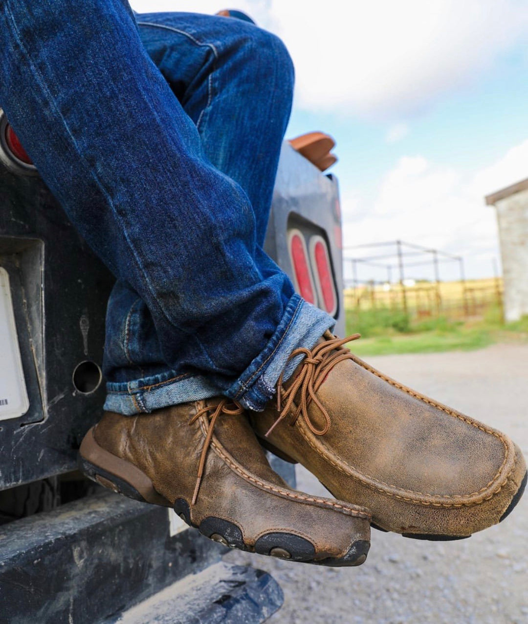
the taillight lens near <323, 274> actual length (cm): 14.2
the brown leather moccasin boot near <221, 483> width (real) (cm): 12.7
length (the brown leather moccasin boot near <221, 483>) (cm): 30.4
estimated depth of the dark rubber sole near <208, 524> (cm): 84.7
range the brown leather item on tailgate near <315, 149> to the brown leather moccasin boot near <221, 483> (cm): 76.8
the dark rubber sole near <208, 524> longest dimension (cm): 29.7
